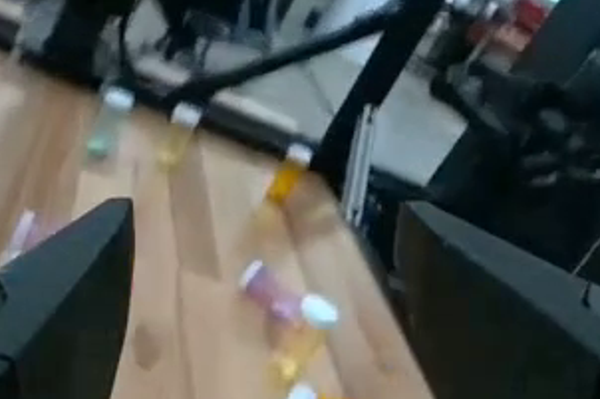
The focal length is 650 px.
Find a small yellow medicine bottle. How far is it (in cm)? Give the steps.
Position in the image: (185, 116)
Edges: (163, 165), (190, 106)
Apparent span = √((190 - 163)² + (165 - 106)²) = 65 px
True span ≈ 6.9 cm
Distance from the camera = focal length · true span / apparent span = 650 · 6.9 / 65 = 69.0 cm
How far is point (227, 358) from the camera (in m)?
0.451
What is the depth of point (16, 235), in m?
0.456
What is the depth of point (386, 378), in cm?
51.5
